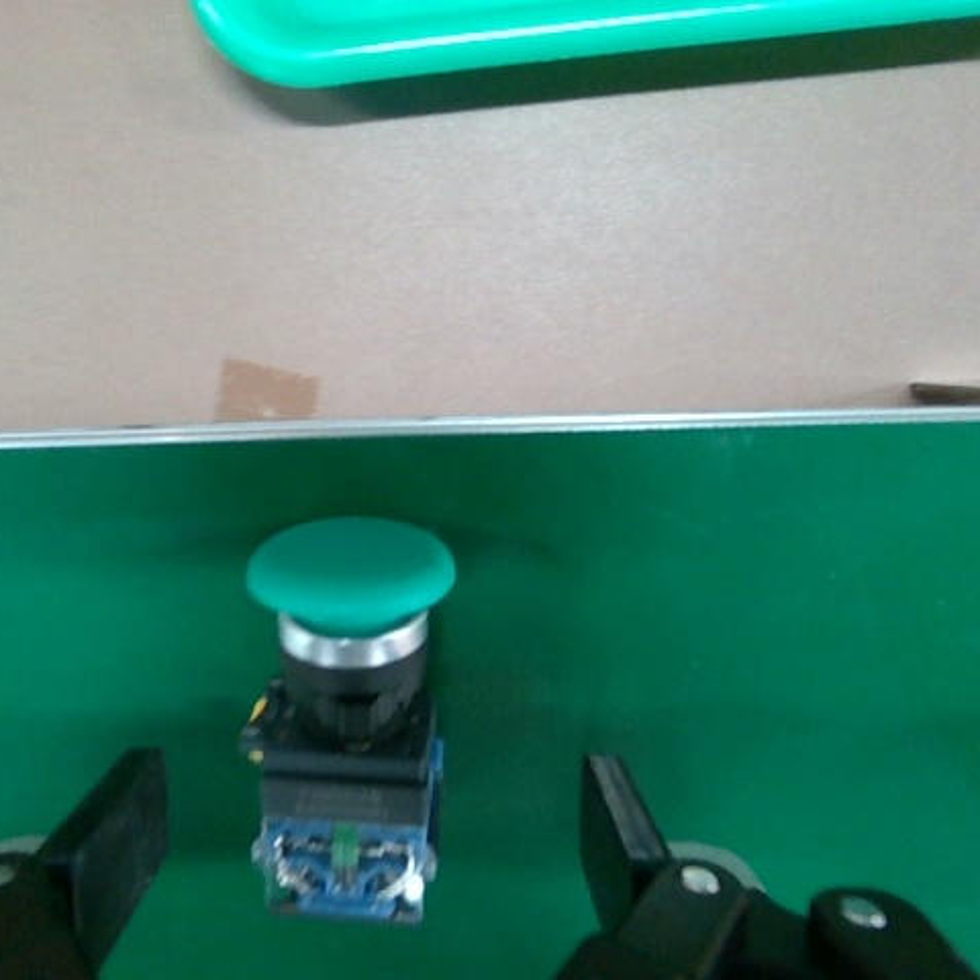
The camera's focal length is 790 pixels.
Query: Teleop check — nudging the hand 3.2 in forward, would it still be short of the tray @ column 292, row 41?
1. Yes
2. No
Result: 2
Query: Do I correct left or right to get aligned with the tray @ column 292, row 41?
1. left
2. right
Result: 1
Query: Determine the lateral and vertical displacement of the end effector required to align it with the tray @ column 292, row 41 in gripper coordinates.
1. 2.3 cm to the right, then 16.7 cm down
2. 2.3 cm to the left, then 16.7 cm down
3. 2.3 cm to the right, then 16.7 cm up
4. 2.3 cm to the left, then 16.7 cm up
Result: 4
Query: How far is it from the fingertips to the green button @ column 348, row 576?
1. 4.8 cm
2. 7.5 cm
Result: 1
